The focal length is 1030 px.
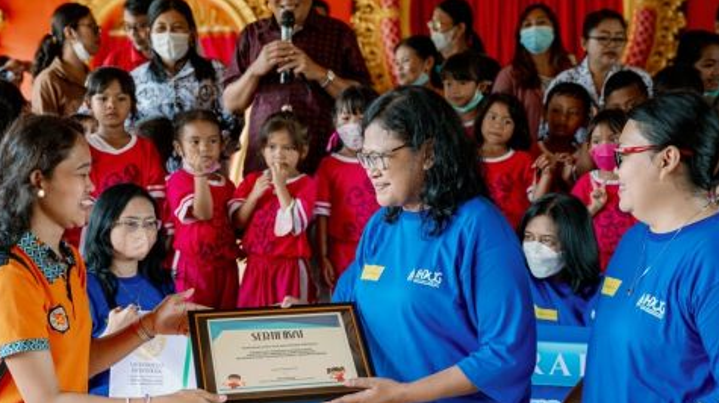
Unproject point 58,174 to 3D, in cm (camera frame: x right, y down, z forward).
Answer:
(-57, -5, 194)

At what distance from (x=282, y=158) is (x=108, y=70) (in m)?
0.85

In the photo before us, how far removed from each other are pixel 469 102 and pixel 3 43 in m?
7.12

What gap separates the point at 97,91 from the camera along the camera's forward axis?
406cm

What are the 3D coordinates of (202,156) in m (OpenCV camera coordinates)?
(-0.61, -0.17, 3.93)

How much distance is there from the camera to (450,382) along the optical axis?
1.89m

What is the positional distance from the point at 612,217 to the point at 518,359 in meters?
2.14

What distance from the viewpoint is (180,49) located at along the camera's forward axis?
4497mm

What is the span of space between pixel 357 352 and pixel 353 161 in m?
2.20

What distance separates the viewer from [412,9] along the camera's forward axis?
9.56 meters

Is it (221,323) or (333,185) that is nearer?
(221,323)

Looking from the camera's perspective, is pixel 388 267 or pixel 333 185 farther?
pixel 333 185

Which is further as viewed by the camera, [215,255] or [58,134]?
[215,255]

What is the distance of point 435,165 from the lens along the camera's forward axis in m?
2.00

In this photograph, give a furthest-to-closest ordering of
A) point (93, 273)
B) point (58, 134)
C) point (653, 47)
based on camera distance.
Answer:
point (653, 47), point (93, 273), point (58, 134)

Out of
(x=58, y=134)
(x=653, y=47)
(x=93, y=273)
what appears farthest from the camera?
(x=653, y=47)

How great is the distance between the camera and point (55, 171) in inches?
76.1

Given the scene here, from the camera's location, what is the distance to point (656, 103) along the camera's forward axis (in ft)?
6.11

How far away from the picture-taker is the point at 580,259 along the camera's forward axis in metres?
3.23

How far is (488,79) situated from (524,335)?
326 cm

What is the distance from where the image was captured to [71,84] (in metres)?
4.66

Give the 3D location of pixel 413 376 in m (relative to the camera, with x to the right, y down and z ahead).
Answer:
(0.10, 0.33, 1.98)

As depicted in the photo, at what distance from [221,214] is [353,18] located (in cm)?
578
